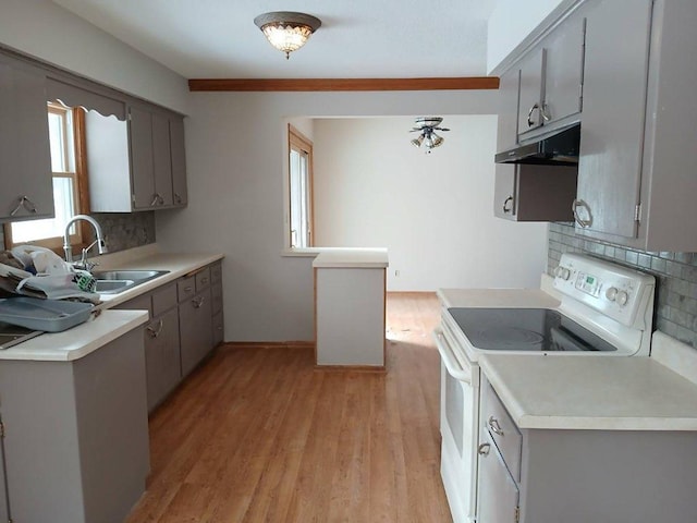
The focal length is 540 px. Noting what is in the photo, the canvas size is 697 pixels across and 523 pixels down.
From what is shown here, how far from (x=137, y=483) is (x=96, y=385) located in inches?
25.1

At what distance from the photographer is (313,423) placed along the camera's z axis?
11.0ft

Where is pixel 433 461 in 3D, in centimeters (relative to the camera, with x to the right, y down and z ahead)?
(45, 106, 288)

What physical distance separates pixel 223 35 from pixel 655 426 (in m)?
3.01

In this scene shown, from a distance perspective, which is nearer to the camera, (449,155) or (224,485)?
(224,485)

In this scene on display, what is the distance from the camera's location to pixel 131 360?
2.39m

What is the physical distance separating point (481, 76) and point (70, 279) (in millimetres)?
3477

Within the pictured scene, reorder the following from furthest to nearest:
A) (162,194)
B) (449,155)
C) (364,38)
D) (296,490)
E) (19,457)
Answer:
1. (449,155)
2. (162,194)
3. (364,38)
4. (296,490)
5. (19,457)

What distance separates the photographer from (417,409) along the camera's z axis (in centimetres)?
358

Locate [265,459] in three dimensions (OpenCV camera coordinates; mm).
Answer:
(-446, 1058, 2910)

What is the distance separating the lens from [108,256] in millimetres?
3898

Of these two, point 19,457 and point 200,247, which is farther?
point 200,247

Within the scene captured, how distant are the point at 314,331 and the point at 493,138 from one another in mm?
3888

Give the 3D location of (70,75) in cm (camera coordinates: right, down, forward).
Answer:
(-149, -100, 292)

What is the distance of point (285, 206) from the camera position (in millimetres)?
4812

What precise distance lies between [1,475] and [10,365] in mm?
423

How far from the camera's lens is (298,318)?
487 centimetres

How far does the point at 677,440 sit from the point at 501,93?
1833 millimetres

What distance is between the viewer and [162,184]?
4211 millimetres

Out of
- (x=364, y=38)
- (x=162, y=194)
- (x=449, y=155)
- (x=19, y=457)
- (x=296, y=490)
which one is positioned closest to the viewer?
(x=19, y=457)

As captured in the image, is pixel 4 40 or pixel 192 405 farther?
pixel 192 405

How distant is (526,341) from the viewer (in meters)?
2.03

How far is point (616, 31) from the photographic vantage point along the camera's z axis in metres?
1.48
